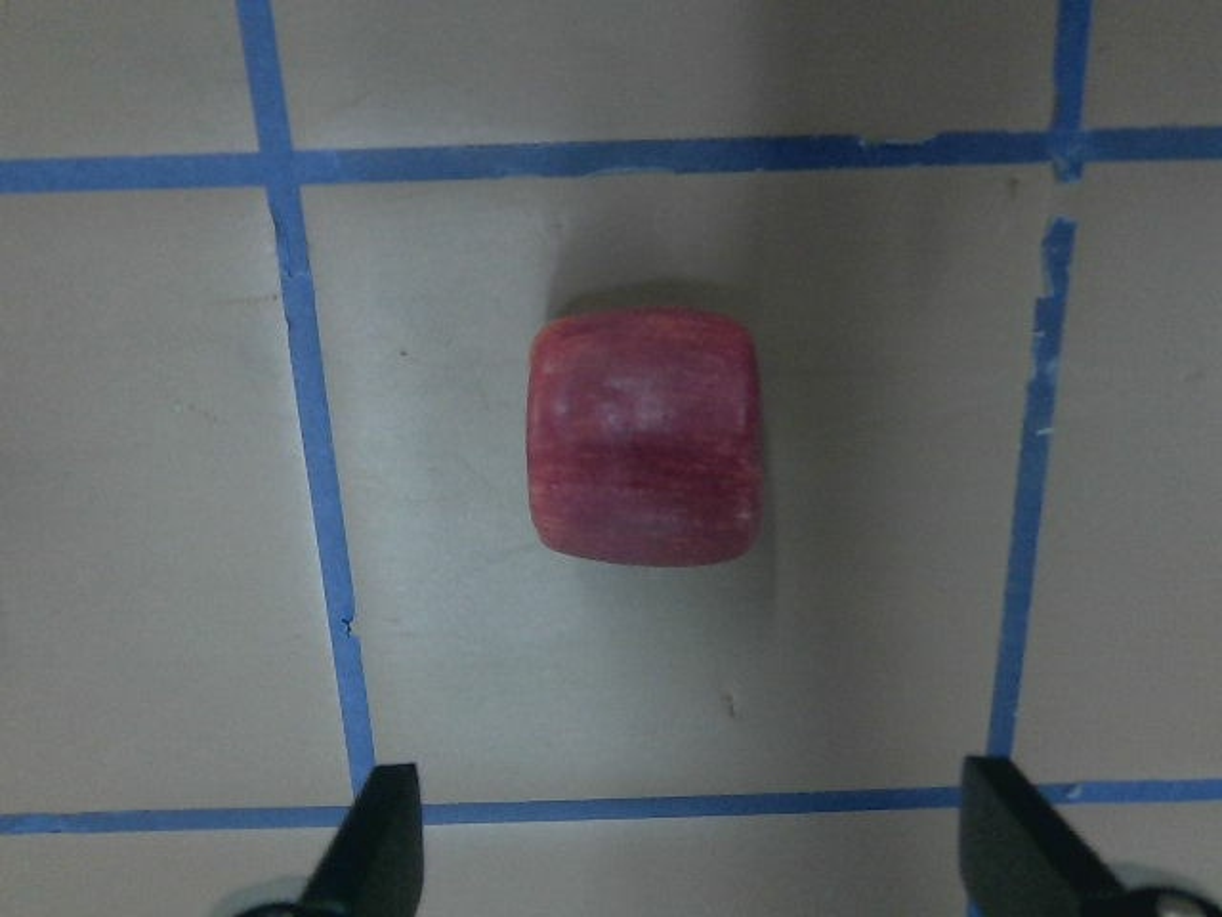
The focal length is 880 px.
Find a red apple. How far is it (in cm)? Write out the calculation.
Pixel: (642, 400)
Edge pixels: (644, 308), (644, 564)
Apparent span = 564 - 308 = 256 px
Physical span ≈ 7.2 cm
Depth = focal length × physical span / apparent span = 880 × 7.2 / 256 = 24.8 cm
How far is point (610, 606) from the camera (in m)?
0.286
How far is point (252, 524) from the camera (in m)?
0.275
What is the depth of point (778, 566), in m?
0.283
